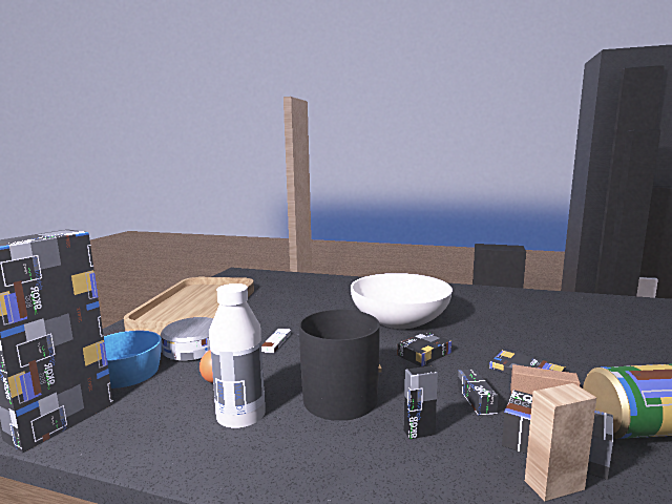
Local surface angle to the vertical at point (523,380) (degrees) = 1°
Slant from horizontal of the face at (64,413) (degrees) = 90°
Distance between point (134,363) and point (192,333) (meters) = 0.090 meters
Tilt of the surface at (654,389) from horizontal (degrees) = 40°
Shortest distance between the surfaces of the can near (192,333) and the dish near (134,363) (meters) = 0.007 meters
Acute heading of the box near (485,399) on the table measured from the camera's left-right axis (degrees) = 84°
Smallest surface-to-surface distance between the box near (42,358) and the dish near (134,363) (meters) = 0.011 meters
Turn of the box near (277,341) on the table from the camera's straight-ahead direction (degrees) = 15°
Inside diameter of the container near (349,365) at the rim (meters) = 0.085 meters
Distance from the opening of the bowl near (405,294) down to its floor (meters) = 0.055 meters
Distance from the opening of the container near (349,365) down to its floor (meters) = 0.088 meters
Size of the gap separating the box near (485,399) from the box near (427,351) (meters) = 0.060 meters
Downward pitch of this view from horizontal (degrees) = 13°
